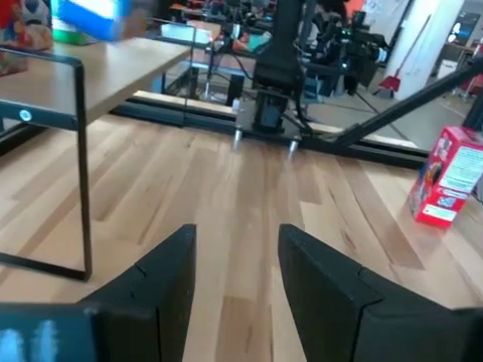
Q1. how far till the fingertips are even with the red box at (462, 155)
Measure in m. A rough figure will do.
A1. 0.29 metres.

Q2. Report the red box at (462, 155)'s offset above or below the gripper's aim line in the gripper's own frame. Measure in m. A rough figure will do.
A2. Down: 0.05 metres.

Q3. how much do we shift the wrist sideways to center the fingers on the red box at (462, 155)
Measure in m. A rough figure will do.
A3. Right: 0.30 metres.

